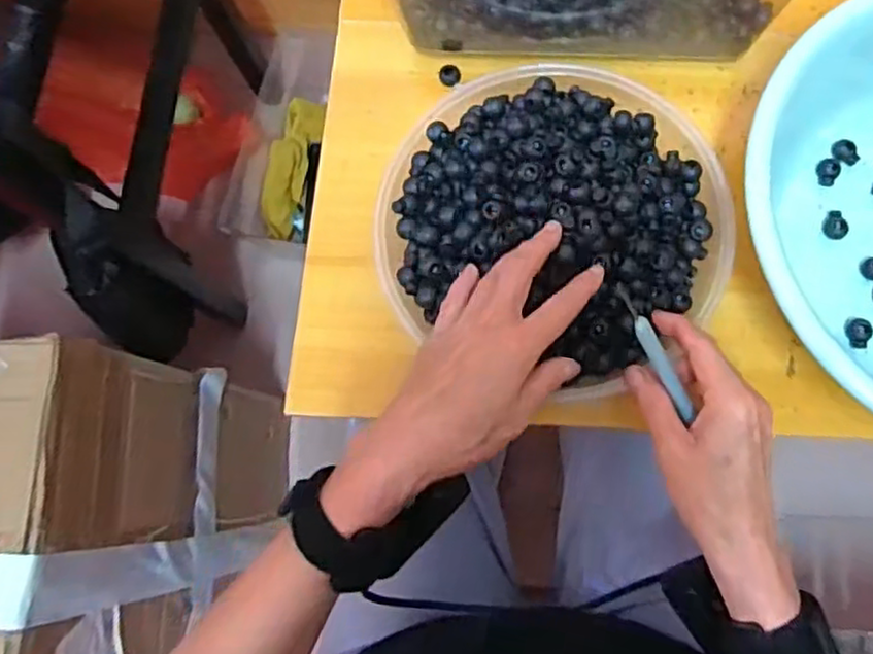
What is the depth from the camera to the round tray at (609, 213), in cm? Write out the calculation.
Edges: (375, 233), (735, 233)
Actual size across the view: about 23.5 cm
Size in pixels = 735 - 375 = 360 px
Focal length: about 710 px
Depth = focal length * actual size / size in pixels = 710 * 23.5 / 360 = 46.3 cm
